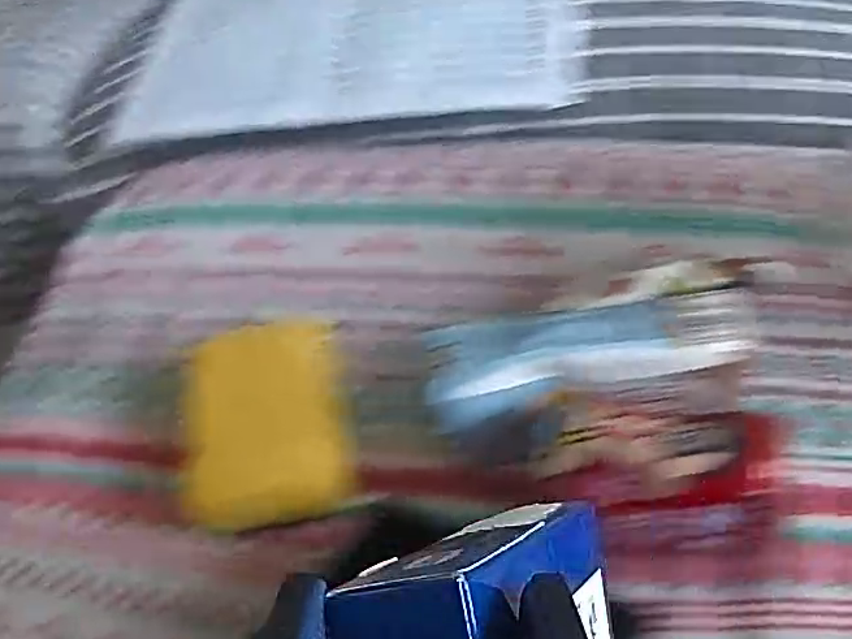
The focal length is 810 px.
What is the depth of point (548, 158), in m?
0.421
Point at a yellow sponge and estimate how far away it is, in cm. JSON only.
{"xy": [266, 414], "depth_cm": 31.3}
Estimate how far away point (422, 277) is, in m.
0.391
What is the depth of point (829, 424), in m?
0.302
